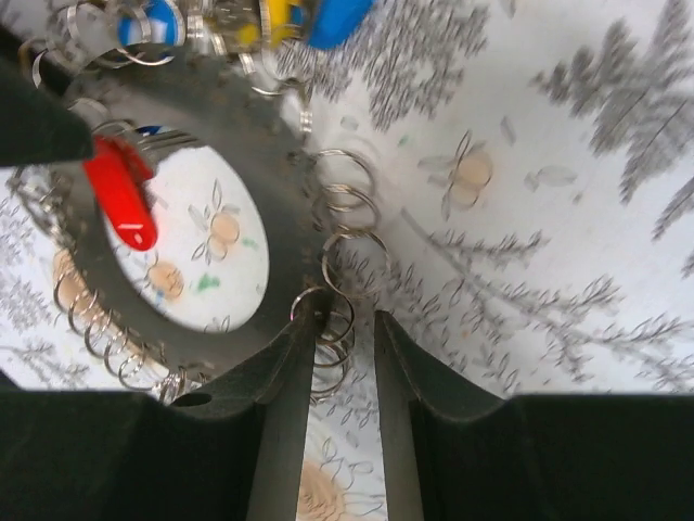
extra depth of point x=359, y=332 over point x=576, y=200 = 0.04 m
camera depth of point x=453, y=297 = 0.14 m
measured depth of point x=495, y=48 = 0.11 m
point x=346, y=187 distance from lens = 0.14 m
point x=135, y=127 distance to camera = 0.16 m
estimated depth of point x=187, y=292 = 0.18 m
